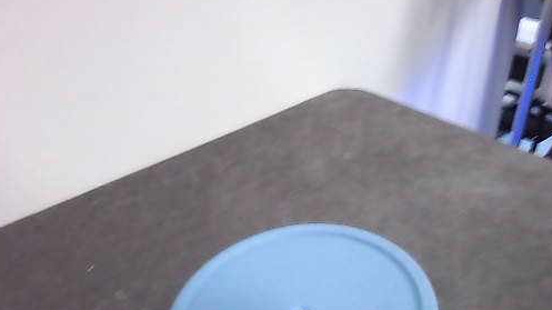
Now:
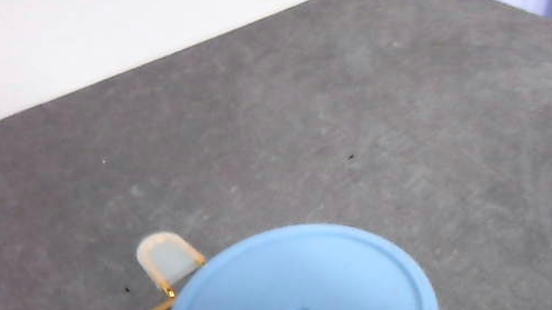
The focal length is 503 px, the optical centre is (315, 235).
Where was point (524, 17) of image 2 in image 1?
[455, 130]
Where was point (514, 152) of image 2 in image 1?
[448, 251]
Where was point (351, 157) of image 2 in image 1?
hidden
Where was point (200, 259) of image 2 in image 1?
out of view
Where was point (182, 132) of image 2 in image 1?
[162, 239]
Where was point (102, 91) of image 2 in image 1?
[88, 202]
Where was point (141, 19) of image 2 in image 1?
[125, 139]
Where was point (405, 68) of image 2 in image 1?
[356, 177]
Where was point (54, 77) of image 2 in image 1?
[46, 191]
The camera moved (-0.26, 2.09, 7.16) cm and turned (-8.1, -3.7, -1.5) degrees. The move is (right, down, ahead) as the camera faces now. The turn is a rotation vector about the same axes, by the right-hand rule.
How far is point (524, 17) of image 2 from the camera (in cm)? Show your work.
Match in image 1: (455, 130)
Lens distortion: small
Without the rotation = (455, 130) rotated by (8.1, 3.7, 1.5) degrees = (501, 54)
Shift in y = 54 - 17 = 37 px
Pixels from centre = 54 - 235 = -181 px
Depth = (focal length * move down - pixels from centre * move ahead) / shift = (503 * 2.09 - (-181) * 7.16) / 37 = (1051.27 - (-1295.96)) / 37 = 2347.23 / 37 = 63.4 cm
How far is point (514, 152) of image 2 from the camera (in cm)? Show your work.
Match in image 1: (448, 251)
Lens distortion: small
Without the rotation = (448, 251) rotated by (8.1, 3.7, 1.5) degrees = (485, 183)
Shift in y = 183 - 152 = 31 px
Pixels from centre = 183 - 235 = -52 px
Depth = (focal length * move down - pixels from centre * move ahead) / shift = (503 * 2.09 - (-52) * 7.16) / 31 = (1051.27 - (-372.32)) / 31 = 1423.59 / 31 = 45.9 cm
